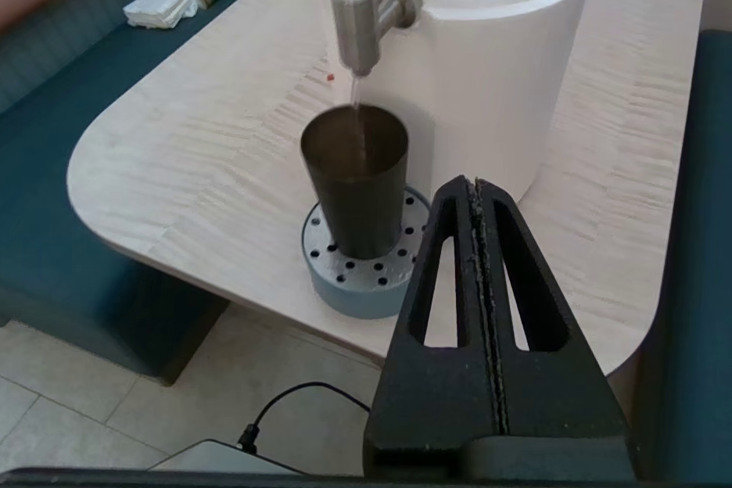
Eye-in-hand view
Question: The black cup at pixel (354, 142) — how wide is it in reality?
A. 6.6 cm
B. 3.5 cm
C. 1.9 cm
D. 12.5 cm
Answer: A.

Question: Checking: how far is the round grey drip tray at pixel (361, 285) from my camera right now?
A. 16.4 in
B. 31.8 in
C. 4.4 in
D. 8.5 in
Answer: A.

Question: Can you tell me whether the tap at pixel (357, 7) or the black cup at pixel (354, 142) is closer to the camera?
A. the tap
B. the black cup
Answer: A.

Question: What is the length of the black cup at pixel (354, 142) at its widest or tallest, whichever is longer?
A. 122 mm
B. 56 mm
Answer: A.

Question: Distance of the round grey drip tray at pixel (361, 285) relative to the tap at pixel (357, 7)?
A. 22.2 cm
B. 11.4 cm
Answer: A.

